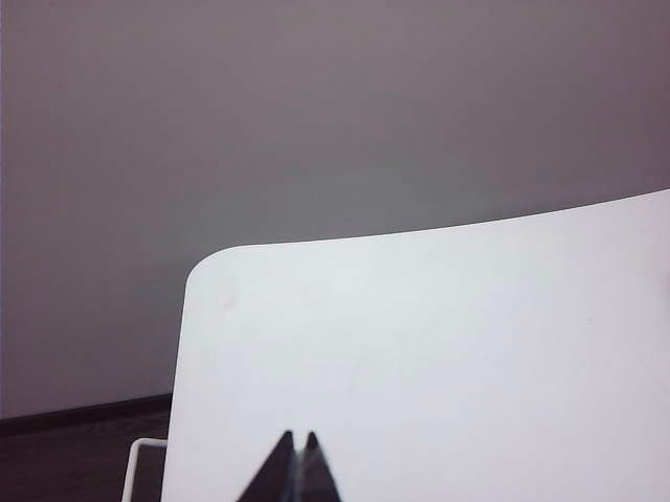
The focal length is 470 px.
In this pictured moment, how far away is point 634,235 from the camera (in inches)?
17.60

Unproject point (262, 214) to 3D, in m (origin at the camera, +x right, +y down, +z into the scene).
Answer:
(-0.146, -0.067, 0.846)

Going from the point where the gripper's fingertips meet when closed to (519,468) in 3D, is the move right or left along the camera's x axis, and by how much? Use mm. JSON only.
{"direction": "right", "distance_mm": 112}

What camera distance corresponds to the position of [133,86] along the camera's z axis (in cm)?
67.9

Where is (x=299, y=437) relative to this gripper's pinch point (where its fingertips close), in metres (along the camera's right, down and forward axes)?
(-0.019, 0.080, 0.209)

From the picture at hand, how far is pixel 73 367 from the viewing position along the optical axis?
3.336 ft

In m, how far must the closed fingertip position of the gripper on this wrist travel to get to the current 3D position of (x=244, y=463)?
0.22

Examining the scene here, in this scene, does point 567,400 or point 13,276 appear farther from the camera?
point 13,276

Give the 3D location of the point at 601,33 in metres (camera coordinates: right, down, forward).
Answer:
(0.395, -0.335, 0.731)

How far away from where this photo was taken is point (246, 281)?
43.0 centimetres

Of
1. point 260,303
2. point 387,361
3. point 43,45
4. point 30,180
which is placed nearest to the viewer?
point 387,361

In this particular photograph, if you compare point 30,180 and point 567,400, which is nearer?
point 567,400

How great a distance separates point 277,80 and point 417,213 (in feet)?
1.17

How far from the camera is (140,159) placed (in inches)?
29.40

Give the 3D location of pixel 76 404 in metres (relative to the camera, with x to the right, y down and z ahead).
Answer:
(-0.612, 0.349, 1.095)

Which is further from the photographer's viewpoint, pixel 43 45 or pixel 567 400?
pixel 43 45

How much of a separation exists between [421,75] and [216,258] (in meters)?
0.46

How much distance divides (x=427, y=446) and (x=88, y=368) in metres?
0.96

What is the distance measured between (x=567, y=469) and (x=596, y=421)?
4.1 centimetres

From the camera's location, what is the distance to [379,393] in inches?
12.82

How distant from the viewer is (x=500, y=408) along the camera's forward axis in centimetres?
31.1

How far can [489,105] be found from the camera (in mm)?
778

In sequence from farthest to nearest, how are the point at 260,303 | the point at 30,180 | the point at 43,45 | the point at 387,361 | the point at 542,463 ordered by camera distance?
the point at 30,180 → the point at 43,45 → the point at 260,303 → the point at 387,361 → the point at 542,463

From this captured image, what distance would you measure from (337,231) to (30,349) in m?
0.67

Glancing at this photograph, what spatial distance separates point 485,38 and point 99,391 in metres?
1.06

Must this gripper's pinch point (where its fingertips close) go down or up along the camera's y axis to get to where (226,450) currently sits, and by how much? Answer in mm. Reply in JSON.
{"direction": "down", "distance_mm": 85}

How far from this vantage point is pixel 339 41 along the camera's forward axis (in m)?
0.69
